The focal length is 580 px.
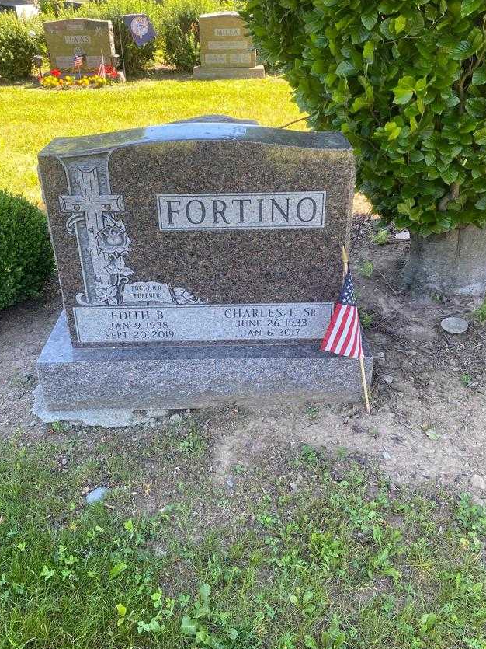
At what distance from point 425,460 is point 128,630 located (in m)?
1.63

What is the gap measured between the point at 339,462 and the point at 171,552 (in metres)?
0.96

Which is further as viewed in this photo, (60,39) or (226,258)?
(60,39)

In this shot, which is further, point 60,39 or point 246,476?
point 60,39

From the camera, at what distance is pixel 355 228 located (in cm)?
542

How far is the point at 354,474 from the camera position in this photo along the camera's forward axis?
115 inches

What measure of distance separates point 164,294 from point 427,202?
167 cm

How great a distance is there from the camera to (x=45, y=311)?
441cm

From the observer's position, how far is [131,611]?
236 centimetres

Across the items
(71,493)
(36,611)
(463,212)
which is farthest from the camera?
(463,212)

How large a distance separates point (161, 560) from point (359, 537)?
2.91 ft

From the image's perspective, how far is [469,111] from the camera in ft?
9.94

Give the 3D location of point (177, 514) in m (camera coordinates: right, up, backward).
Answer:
(-0.31, -0.90, -2.77)

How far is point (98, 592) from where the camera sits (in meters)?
2.41

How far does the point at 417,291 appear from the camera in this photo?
13.6 ft

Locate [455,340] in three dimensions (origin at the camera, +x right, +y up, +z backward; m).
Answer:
(1.39, -0.10, -3.79)

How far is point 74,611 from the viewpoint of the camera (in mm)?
2360

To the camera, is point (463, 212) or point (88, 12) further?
point (88, 12)

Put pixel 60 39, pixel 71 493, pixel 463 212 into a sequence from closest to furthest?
pixel 71 493 → pixel 463 212 → pixel 60 39

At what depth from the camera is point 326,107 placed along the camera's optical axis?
11.5 feet

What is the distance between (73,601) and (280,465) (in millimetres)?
1147

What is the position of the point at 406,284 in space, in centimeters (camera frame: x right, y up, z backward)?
(120, 30, -423)

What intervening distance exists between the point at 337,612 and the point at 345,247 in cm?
173
